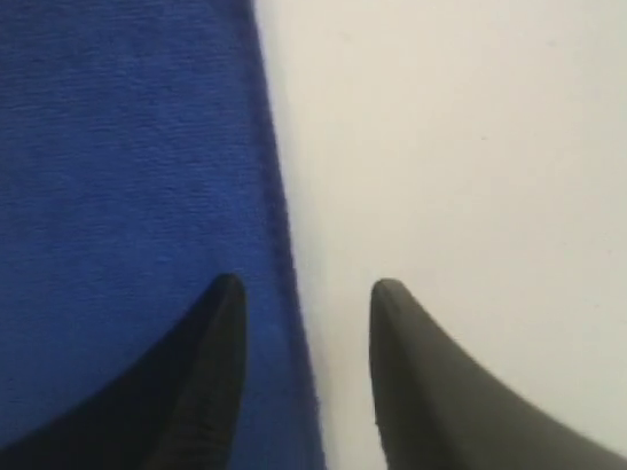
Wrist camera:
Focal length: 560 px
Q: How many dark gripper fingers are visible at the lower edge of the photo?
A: Two gripper fingers
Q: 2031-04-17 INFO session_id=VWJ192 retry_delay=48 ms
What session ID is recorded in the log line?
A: The recorded session ID is VWJ192.
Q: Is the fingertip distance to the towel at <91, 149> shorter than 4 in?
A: Yep
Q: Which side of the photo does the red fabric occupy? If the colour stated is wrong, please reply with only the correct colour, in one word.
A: Blue
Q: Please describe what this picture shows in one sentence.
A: Two dark, blurred gripper fingers extend over the edge of a piece of blue fabric lying beside a plain, pale surface.
